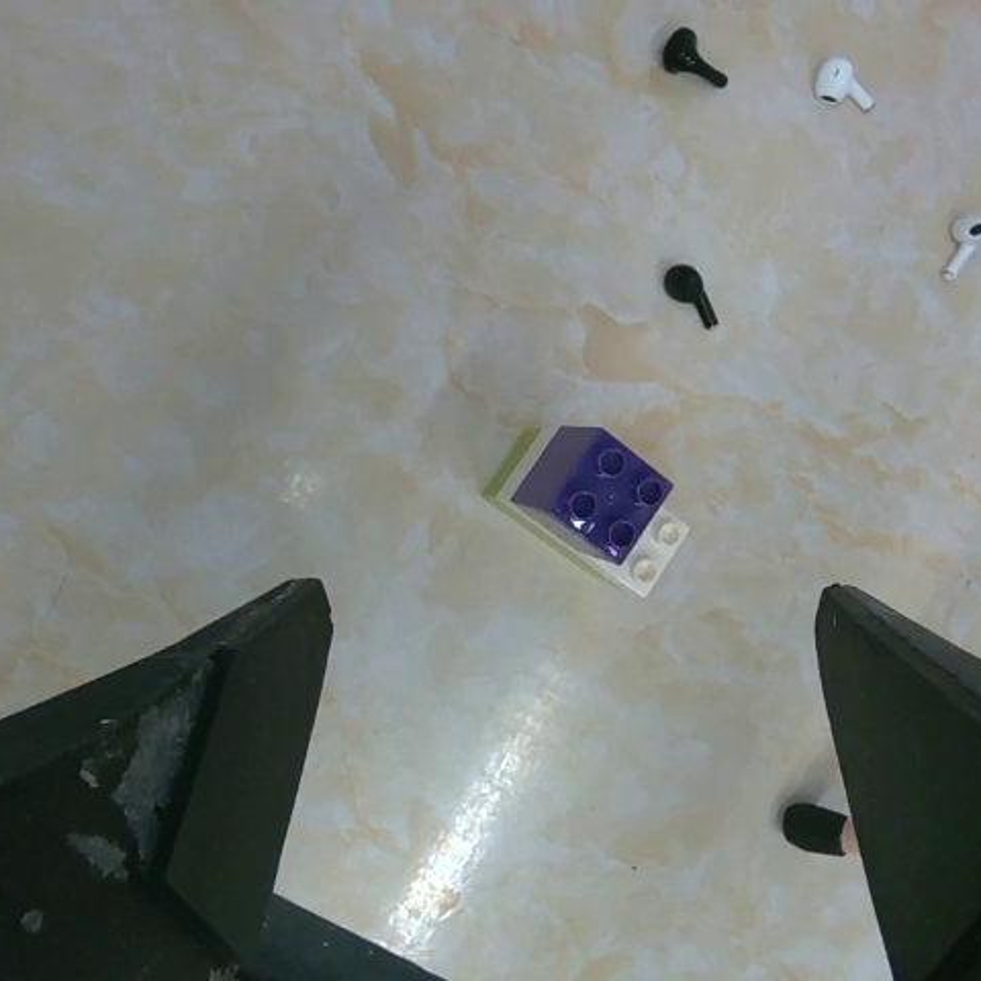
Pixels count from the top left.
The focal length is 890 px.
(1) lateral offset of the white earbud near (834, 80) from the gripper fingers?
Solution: 11.7cm to the right, roughly.
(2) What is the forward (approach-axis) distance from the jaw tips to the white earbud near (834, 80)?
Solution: 30.1cm more.
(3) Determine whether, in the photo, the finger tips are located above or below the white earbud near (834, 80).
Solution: The finger tips appear below the white earbud near (834, 80) in the photo.
